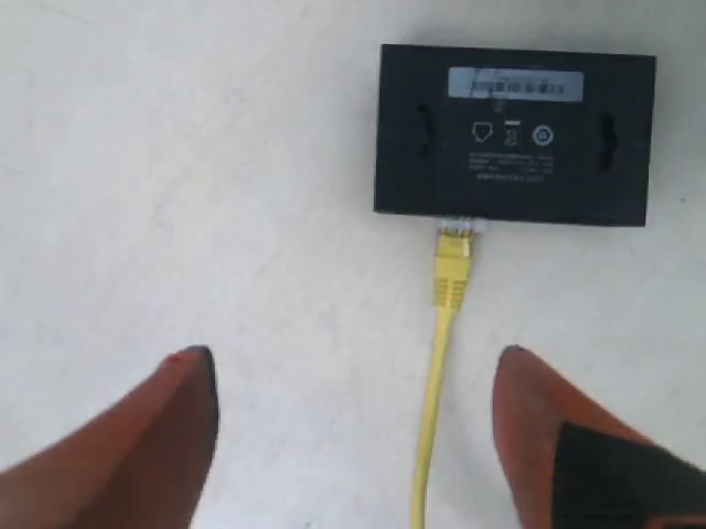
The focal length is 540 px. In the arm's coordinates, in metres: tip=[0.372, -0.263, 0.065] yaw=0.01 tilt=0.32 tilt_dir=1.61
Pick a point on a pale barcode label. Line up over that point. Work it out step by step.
Pale barcode label: pixel (469, 83)
Going straight down, the gripper lands at: (357, 323)
Offset right in the image ≈ 0.033 m
Offset up in the image ≈ 0.077 m
Image right, in the arm's axes = (cos(yaw), sin(yaw)) = (cos(0.01), sin(0.01)) = (1.000, 0.010)
Image up, in the arm's axes = (-sin(yaw), cos(yaw)) = (-0.010, 1.000)
Move = offset right × image right + offset up × image up = 0.033 × (1.000, 0.010) + 0.077 × (-0.010, 1.000) = (0.032, 0.077) m
New position = tip + move = (0.372, -0.263) + (0.032, 0.077) = (0.404, -0.186) m
Length of the move = √(0.032² + 0.077²) = 0.083 m
Lined up before the move (within 0.02 m)? 0.083 ≥ 0.02, so no
